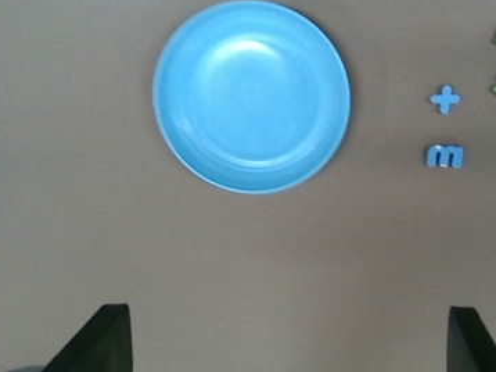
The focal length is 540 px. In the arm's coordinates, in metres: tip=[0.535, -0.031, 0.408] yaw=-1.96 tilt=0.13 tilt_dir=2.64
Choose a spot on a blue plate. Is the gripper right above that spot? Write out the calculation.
Blue plate: at (250, 85)
Going straight down, the gripper lands at: (318, 109)
Gap right in the image ≈ -0.070 m
Gap up in the image ≈ 0.026 m
Image right, in the arm's axes = (cos(yaw), sin(yaw)) = (cos(-1.96), sin(-1.96)) = (-0.379, -0.925)
Image up, in the arm's axes = (-sin(yaw), cos(yaw)) = (0.925, -0.379)
Move = gap right * image right + gap up * image up = -0.070 * (-0.379, -0.925) + 0.026 * (0.925, -0.379) = (0.051, 0.055) m
Target = tip + move = (0.535, -0.031) + (0.051, 0.055) = (0.586, 0.024) m
Length of the move = sqrt(0.051^2 + 0.055^2) = 0.075 m
Lined up (within 0.02 m)? 0.075 >= 0.02, so no
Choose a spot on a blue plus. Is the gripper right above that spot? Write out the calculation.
Blue plus: at (446, 99)
Going straight down, the gripper lands at: (318, 109)
Gap right in the image ≈ 0.135 m
Gap up in the image ≈ 0.008 m
Image right, in the arm's axes = (cos(yaw), sin(yaw)) = (cos(-1.96), sin(-1.96)) = (-0.379, -0.925)
Image up, in the arm's axes = (-sin(yaw), cos(yaw)) = (0.925, -0.379)
Move = gap right * image right + gap up * image up = 0.135 * (-0.379, -0.925) + 0.008 * (0.925, -0.379) = (-0.044, -0.128) m
Target = tip + move = (0.535, -0.031) + (-0.044, -0.128) = (0.491, -0.159) m
Length of the move = sqrt((-0.044)^2 + (-0.128)^2) = 0.135 m
Lined up (within 0.02 m)? 0.135 >= 0.02, so no
